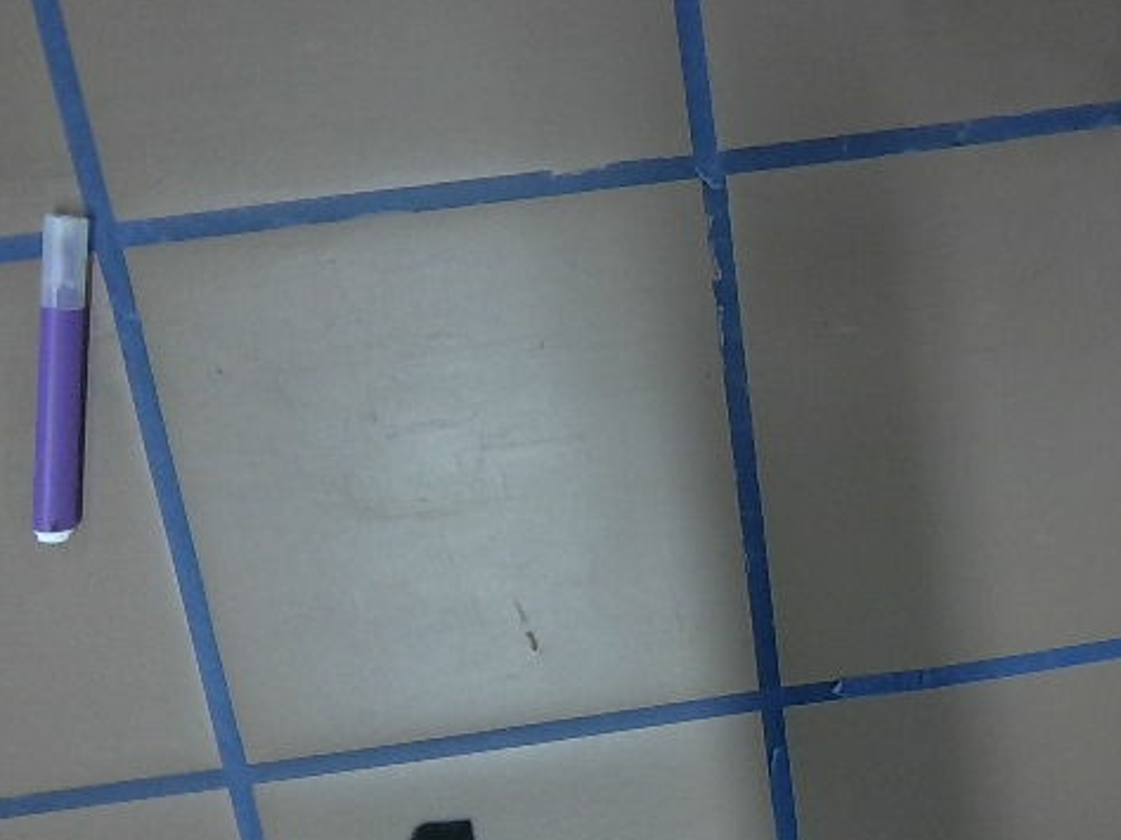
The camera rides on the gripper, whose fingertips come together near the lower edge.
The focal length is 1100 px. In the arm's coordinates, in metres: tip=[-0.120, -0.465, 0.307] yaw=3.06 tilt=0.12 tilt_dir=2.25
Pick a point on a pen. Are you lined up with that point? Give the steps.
Pen: pixel (65, 233)
Going straight down, the gripper lands at: (692, 433)
Offset right in the picture ~ -0.242 m
Offset up in the picture ~ 0.091 m
Picture right, in the arm's axes = (cos(yaw), sin(yaw)) = (cos(3.06), sin(3.06)) = (-0.997, 0.082)
Picture up, in the arm's axes = (-sin(yaw), cos(yaw)) = (-0.082, -0.997)
Move = offset right * picture right + offset up * picture up = -0.242 * (-0.997, 0.082) + 0.091 * (-0.082, -0.997) = (0.234, -0.111) m
Goal = tip + move = (-0.120, -0.465) + (0.234, -0.111) = (0.114, -0.576) m
Distance to move = sqrt(0.234**2 + (-0.111)**2) = 0.259 m
Lined up (within 0.02 m)? 0.259 >= 0.02, so no
